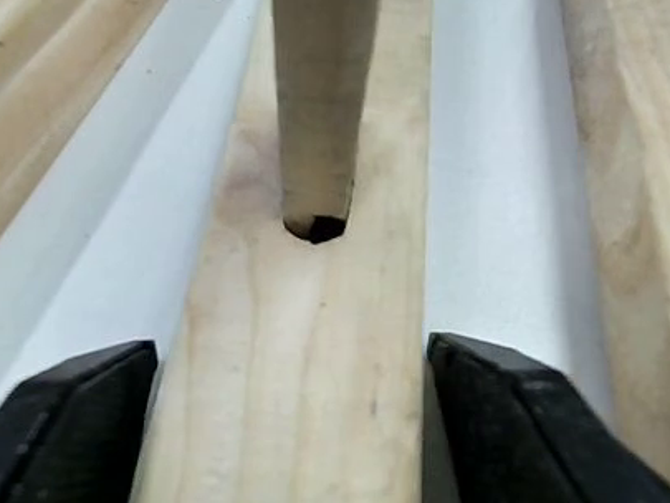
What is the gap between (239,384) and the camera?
0.077m

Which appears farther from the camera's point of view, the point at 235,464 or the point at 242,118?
the point at 242,118

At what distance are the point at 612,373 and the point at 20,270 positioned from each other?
131mm

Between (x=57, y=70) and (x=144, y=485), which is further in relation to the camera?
(x=57, y=70)

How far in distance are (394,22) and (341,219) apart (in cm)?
6.2

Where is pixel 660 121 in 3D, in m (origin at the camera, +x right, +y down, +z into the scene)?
(0.070, -0.028, 0.114)

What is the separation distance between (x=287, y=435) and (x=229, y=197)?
0.045m

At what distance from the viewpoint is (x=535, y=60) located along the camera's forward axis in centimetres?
15.9

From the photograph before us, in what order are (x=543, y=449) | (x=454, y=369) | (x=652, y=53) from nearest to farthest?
(x=543, y=449) → (x=454, y=369) → (x=652, y=53)

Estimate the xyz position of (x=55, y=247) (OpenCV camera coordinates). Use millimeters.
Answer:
(-66, -1, 117)

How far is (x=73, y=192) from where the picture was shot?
0.125 meters

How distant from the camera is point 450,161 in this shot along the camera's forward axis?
13.7 centimetres

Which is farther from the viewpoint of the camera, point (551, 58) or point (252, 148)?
point (551, 58)

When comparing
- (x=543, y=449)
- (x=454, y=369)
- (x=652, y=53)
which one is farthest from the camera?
(x=652, y=53)

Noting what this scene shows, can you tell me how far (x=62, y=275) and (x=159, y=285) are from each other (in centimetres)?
2.3

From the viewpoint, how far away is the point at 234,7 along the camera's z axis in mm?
166

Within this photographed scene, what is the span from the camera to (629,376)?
0.322 ft

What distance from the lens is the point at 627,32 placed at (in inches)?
5.17

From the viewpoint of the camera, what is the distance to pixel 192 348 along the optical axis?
0.080 metres

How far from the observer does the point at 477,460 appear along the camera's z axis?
0.259 ft

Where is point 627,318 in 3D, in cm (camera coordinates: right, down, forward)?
(5.8, 1.4, 10.2)

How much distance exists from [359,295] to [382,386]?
16 millimetres

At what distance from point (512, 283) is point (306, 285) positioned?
0.057 meters
